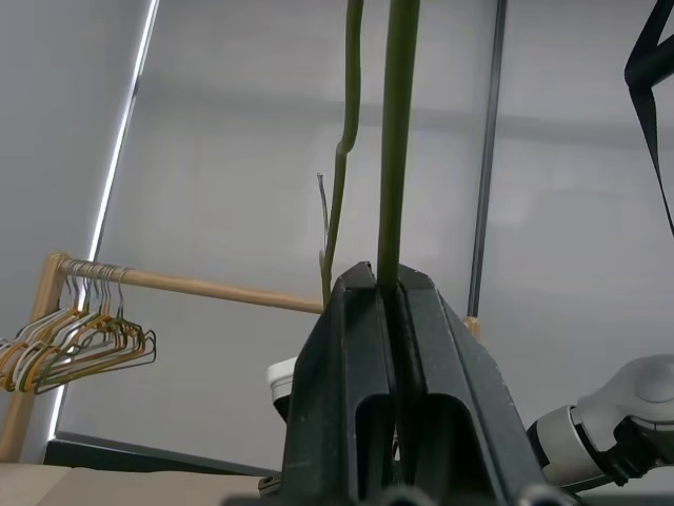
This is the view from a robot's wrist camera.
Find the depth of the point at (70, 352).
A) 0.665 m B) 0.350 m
A

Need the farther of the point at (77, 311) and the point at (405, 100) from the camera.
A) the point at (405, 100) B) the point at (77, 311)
B

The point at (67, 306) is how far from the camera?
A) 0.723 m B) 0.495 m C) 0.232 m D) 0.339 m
A

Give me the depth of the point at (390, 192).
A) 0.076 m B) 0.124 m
A

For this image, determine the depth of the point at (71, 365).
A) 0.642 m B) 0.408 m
A

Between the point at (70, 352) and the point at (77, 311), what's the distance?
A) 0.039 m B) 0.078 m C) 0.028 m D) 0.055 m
B

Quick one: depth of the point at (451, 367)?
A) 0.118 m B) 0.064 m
B

